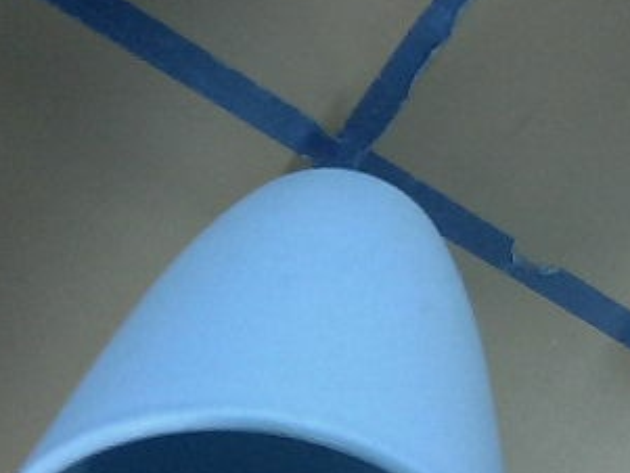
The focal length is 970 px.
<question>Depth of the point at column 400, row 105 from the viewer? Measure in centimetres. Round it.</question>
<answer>about 24 cm</answer>
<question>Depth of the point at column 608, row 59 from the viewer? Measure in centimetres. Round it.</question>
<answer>about 24 cm</answer>
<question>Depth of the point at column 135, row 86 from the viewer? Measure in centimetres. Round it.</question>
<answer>about 24 cm</answer>
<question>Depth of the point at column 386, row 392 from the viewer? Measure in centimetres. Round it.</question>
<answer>about 14 cm</answer>
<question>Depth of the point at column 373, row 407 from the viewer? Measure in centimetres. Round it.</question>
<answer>about 13 cm</answer>
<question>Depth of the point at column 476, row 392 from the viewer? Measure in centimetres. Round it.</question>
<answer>about 16 cm</answer>
